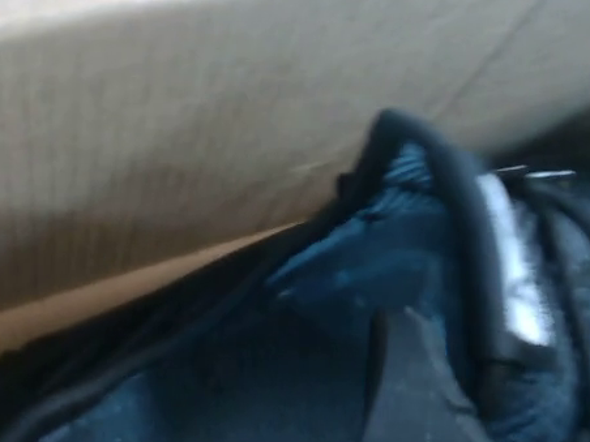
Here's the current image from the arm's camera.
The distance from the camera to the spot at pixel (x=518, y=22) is 6.9 inches.
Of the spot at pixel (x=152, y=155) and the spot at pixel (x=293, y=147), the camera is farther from the spot at pixel (x=293, y=147).
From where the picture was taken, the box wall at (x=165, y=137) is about 6.0 inches away.
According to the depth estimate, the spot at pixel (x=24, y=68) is 4.5 inches from the camera.
